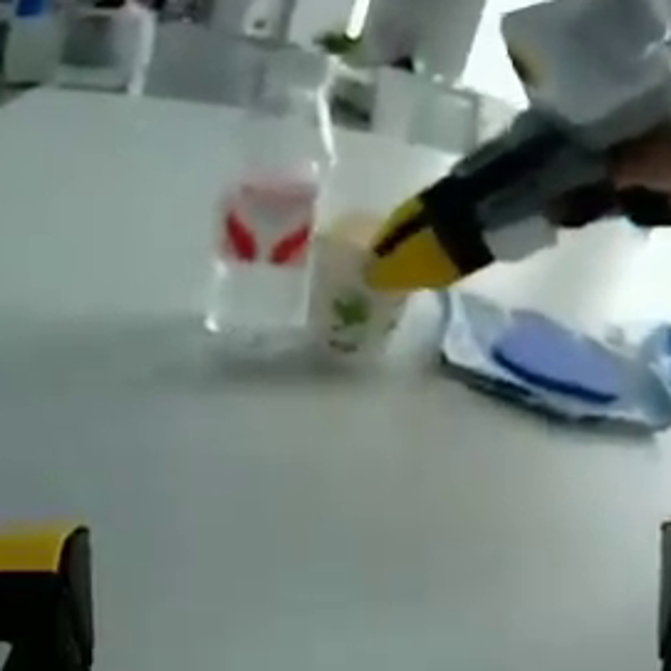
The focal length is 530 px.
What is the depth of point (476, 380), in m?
0.35
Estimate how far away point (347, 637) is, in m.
0.17
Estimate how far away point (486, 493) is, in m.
0.26
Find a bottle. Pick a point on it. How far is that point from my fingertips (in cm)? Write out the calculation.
Where the fingertips would meet: pixel (351, 510), depth ≈ 12.4 cm
Bottle: pixel (268, 204), depth ≈ 25.5 cm
Forward = object depth − fingertip depth = 25.5 − 12.4 = 13.1 cm
Right of the fingertips ≈ -4.3 cm
Down from the fingertips ≈ -10.2 cm
Straight-line distance = √(forward² + right² + down²) = √(13.1² + (-4.3)² + (-10.2)²) = 17.2 cm
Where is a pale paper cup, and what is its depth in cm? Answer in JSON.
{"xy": [355, 318], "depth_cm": 30.0}
